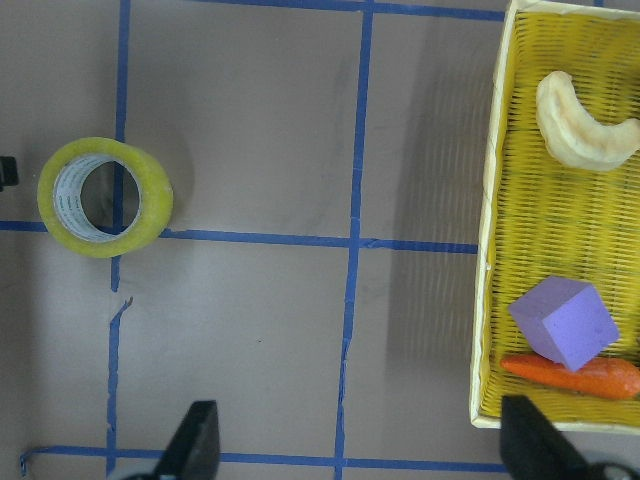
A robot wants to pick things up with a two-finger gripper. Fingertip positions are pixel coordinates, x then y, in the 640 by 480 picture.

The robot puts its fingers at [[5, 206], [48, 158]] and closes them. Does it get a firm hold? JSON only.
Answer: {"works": false, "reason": "misses"}

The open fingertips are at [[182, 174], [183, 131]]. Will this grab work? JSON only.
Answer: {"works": false, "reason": "misses"}

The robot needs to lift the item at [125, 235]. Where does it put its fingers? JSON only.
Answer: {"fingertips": [[111, 130], [111, 172]]}

